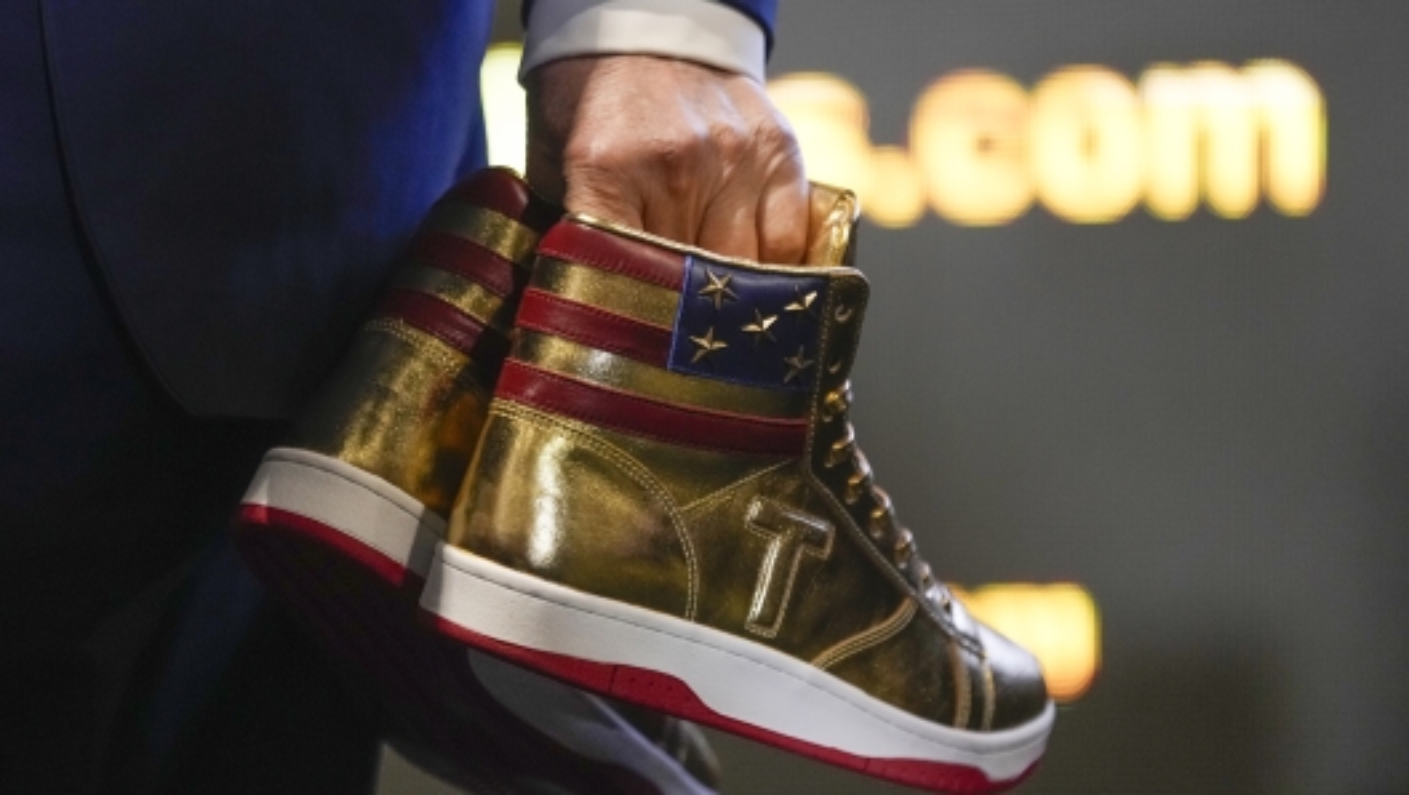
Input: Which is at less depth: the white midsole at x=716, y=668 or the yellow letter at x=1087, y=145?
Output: The white midsole
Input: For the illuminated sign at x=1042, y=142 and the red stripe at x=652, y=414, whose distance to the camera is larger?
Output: The illuminated sign
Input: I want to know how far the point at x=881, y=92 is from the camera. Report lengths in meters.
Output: ~2.19 meters
